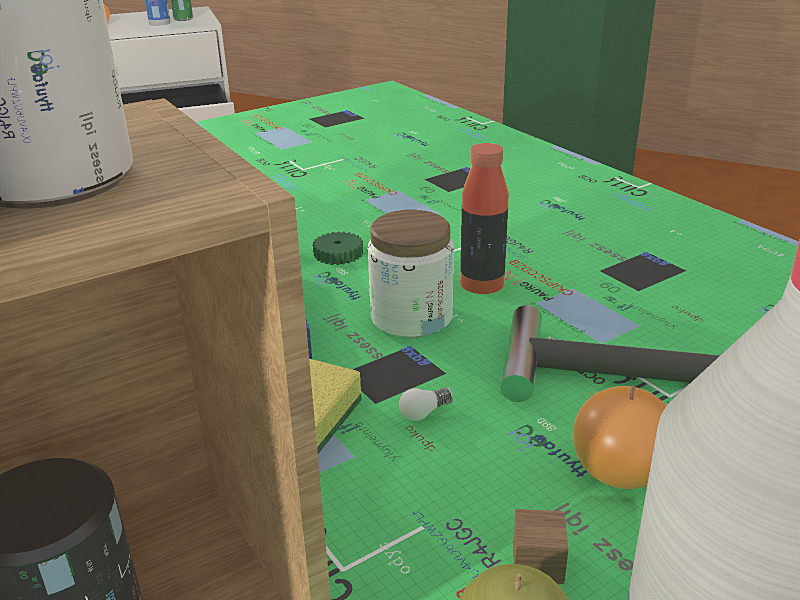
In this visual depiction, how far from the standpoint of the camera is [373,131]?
1.247 m

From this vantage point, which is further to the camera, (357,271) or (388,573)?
(357,271)

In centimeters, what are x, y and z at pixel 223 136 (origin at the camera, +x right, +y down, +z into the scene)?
(-26.3, -24.4, 124.1)

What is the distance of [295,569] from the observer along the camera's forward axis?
0.450 m

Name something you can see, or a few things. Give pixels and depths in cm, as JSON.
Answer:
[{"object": "block", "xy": [541, 541], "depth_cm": 50.4}, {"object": "hammer", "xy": [585, 358], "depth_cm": 69.1}]

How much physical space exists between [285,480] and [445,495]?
0.639 feet

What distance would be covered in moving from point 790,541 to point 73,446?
0.415 meters

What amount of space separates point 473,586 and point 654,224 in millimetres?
612

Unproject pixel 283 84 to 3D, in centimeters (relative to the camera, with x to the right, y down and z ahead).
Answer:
(-54.7, -101.3, 391.2)

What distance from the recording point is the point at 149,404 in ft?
1.726

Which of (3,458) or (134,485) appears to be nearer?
(3,458)

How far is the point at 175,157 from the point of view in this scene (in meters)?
0.373

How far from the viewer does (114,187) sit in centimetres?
34.4

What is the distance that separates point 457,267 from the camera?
0.873 metres

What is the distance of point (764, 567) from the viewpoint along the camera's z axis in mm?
242

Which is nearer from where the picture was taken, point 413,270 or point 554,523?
point 554,523

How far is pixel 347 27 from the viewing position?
11.883 ft
